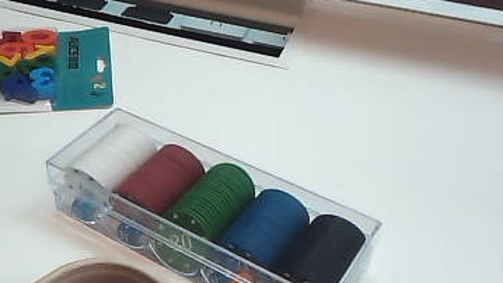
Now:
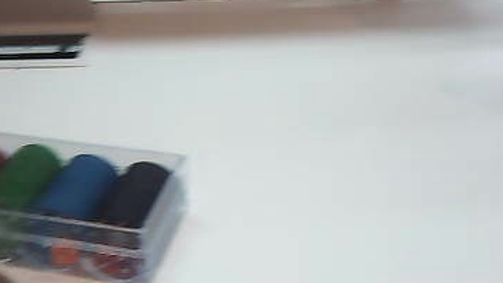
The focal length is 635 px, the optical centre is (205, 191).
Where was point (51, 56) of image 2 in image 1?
[255, 49]
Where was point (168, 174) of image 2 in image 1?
[361, 241]
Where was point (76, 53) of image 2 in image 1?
[280, 51]
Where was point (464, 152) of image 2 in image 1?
out of view
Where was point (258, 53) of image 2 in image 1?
[469, 97]
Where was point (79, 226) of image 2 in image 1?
[265, 274]
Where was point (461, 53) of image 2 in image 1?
out of view
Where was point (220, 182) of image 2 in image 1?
[403, 246]
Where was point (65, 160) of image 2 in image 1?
[258, 190]
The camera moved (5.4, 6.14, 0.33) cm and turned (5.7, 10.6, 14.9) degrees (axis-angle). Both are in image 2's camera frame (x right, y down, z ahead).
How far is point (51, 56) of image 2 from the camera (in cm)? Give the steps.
In image 1: (255, 49)
Lens distortion: small
Corrected for the turn = (255, 49) rotated by (-5.7, -10.6, -14.9) degrees = (109, 120)
Shift in y = 120 − 56 = 64 px
Pixels from centre = 120 − 191 = -71 px
Depth = (focal length × move down − pixels from centre × move ahead) / shift = (635 × 6.14 − (-71) × 0.33) / 64 = (3898.9 − (-23.43)) / 64 = 3922.33 / 64 = 61.3 cm
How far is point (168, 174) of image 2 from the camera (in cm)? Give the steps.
In image 1: (361, 241)
Lens distortion: small
Corrected for the turn = (361, 241) rotated by (-5.7, -10.6, -14.9) degrees = (258, 276)
Shift in y = 276 − 174 = 102 px
Pixels from centre = 276 − 191 = 85 px
Depth = (focal length × move down − pixels from centre × move ahead) / shift = (635 × 6.14 − 85 × 0.33) / 102 = (3898.9 − 28.05) / 102 = 3870.85 / 102 = 37.9 cm
